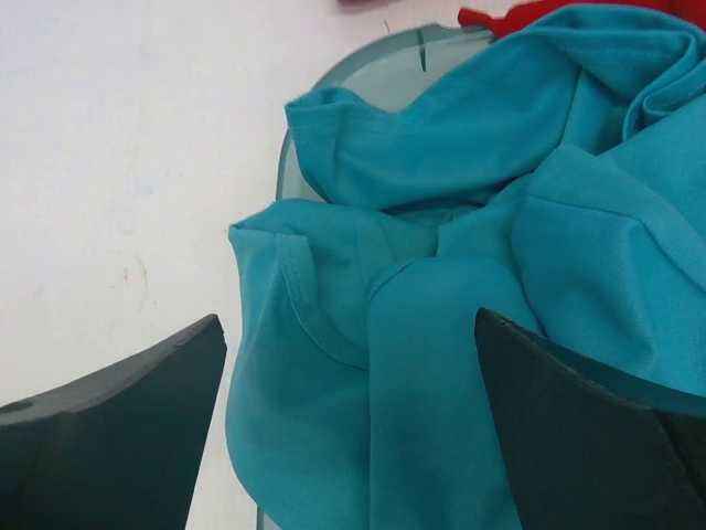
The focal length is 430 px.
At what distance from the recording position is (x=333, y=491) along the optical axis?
162mm

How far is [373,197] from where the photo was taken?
226 mm

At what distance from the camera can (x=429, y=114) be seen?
21.7 cm

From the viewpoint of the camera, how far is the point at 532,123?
20.5cm

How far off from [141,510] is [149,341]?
9.72 inches

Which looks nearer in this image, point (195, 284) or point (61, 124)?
point (195, 284)

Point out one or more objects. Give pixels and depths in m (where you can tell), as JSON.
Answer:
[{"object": "round blue tub", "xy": [364, 55], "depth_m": 0.225}, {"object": "red shirt", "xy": [538, 12]}, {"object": "crumpled teal t-shirt", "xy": [463, 287], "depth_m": 0.179}]

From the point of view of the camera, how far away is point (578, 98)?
192mm

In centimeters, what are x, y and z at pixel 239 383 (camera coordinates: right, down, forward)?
(-4.8, 4.7, 17.9)

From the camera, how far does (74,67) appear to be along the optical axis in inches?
16.10

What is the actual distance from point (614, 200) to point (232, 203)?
0.871 ft

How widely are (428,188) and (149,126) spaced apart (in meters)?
0.278

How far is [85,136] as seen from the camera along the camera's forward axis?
38.3cm

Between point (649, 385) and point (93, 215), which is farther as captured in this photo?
point (93, 215)

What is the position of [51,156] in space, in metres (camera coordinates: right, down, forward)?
(-0.274, -0.103, 0.383)

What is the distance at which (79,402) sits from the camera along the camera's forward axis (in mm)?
77

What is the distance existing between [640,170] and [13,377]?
0.426 m

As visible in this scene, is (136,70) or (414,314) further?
(136,70)
